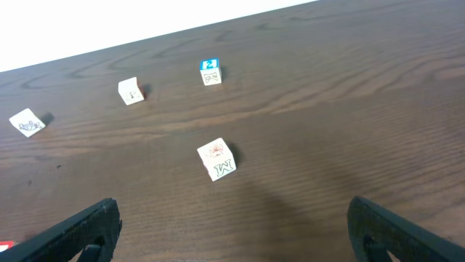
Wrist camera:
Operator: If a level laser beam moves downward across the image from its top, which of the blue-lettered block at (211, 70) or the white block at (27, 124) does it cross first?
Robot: The blue-lettered block
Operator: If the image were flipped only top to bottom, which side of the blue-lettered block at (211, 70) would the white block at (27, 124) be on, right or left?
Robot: Left
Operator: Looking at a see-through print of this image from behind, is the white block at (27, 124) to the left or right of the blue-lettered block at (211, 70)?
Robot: Right
